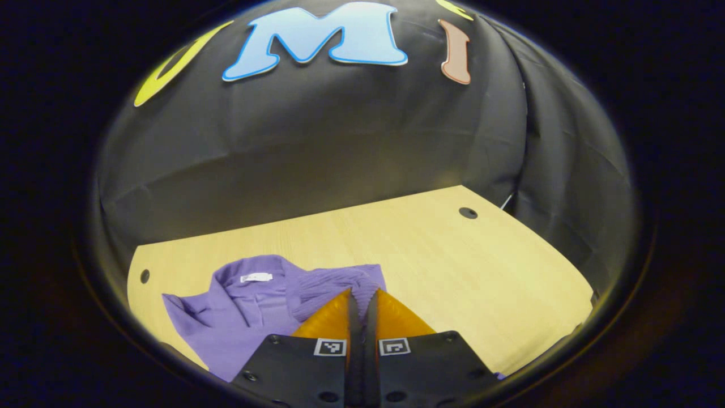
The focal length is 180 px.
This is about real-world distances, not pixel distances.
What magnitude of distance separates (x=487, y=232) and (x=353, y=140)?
0.415 m

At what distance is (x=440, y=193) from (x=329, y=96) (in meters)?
0.457

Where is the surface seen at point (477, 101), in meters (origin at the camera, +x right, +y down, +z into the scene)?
(0.381, -0.399, 0.403)

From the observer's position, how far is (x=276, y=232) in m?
0.382

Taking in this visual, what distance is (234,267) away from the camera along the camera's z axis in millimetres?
242

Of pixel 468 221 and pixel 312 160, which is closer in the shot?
pixel 312 160

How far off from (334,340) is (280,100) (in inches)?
16.08

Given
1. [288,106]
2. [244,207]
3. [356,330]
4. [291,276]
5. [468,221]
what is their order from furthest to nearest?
[468,221] > [244,207] > [288,106] > [291,276] > [356,330]

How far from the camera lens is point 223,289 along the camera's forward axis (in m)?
0.201

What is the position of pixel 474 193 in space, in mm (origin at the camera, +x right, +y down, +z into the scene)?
(404, -59, 557)

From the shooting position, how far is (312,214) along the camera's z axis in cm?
45.1

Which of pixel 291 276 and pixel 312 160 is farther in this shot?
pixel 312 160

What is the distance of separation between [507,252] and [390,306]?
0.378 metres

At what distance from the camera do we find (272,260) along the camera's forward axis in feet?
0.881

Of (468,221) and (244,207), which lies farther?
(468,221)

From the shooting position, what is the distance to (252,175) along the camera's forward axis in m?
0.337

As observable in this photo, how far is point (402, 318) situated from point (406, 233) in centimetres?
31.0

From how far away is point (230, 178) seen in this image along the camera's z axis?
0.318 metres

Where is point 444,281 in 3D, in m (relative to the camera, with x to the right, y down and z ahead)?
(0.144, 0.144, 0.266)

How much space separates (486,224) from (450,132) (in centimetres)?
31.8

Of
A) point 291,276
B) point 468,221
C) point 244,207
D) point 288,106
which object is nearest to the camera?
point 291,276

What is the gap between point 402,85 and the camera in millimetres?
331

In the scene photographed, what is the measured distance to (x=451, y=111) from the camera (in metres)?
0.410
